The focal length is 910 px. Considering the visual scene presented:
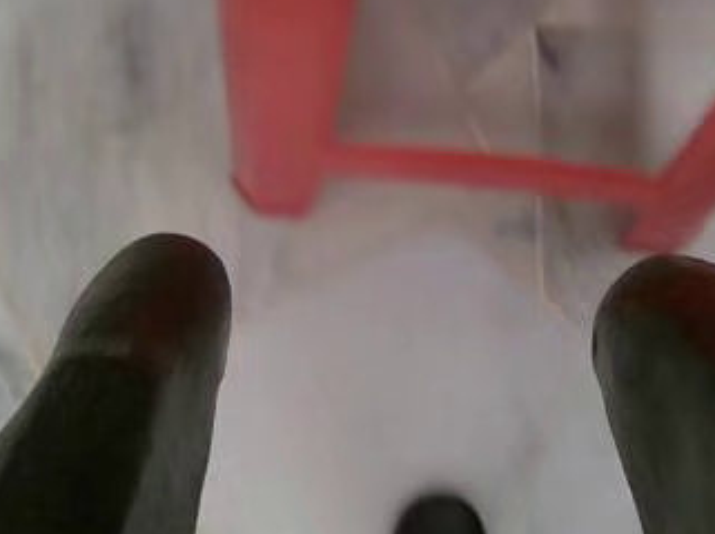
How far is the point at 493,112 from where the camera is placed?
0.68 meters

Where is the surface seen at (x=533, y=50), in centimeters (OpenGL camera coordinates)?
(13.3, 16.6, -68.8)

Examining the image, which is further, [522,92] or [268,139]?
[522,92]

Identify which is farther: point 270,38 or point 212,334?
point 270,38

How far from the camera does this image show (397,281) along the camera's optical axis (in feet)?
2.17

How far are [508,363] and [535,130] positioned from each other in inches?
6.97

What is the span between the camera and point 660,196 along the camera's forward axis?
53.5 centimetres

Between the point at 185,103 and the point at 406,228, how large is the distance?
19.1 cm

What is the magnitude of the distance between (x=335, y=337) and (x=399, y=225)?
95mm

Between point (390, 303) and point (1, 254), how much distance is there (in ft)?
0.95

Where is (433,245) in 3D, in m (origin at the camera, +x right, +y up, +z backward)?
(0.054, 0.015, -0.665)

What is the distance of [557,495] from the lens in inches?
25.24

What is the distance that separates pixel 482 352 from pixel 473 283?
0.05 metres

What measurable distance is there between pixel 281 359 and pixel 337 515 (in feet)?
0.39

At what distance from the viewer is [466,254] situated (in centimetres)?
66.4

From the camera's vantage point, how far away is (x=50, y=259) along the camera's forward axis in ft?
2.18

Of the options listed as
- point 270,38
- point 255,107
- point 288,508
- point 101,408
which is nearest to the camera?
point 101,408

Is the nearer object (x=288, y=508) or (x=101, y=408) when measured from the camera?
(x=101, y=408)

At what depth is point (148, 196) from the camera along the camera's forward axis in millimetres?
670

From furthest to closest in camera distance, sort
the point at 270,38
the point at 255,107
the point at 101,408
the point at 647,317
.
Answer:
the point at 255,107 → the point at 270,38 → the point at 647,317 → the point at 101,408

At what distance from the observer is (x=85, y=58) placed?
27.02 inches

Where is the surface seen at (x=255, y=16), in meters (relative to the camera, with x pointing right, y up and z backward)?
(-0.041, 0.099, -0.356)

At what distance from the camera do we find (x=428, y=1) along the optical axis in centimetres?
69.2
